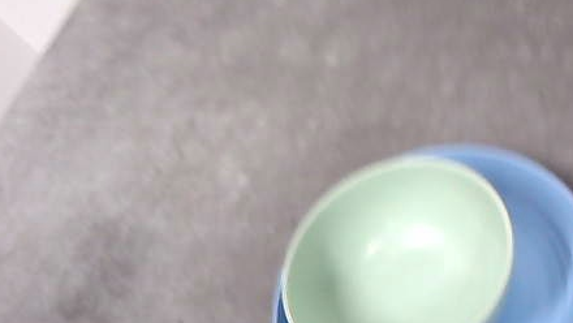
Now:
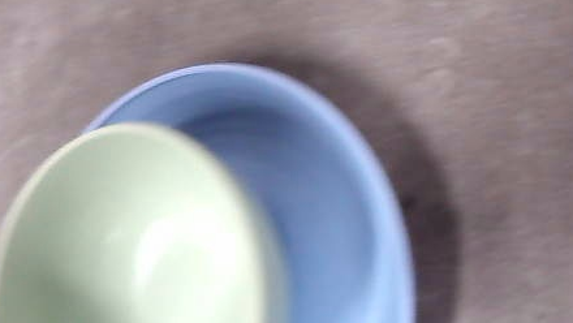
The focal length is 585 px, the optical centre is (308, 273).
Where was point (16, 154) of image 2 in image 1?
[288, 189]
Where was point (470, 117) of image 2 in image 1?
out of view
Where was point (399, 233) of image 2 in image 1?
out of view
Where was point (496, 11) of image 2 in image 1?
out of view
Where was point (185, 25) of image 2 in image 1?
[445, 132]
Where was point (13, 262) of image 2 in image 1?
[308, 233]
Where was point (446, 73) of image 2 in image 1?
out of view
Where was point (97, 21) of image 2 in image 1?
[377, 121]
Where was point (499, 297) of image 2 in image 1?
out of view
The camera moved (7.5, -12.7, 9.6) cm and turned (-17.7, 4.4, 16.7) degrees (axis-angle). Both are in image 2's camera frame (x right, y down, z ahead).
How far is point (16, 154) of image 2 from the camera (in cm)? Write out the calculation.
Match in image 1: (288, 189)
Lens distortion: small
Corrected for the turn = (288, 189) rotated by (17.7, -4.4, -16.7) degrees = (185, 8)
Disparity in x = 185 - 16 = 169 px
Pixels from centre = 185 - 308 = -123 px
Depth = (focal length × move right - pixels from centre × move ahead) / disparity = (585 × 7.5 - (-123) × 9.6) / 169 = (4387.5 - (-1180.8)) / 169 = 5568.3 / 169 = 32.9 cm
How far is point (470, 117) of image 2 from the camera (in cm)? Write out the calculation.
Match in image 1: out of view, so can't triangulate
Depth ≈ 21.5 cm
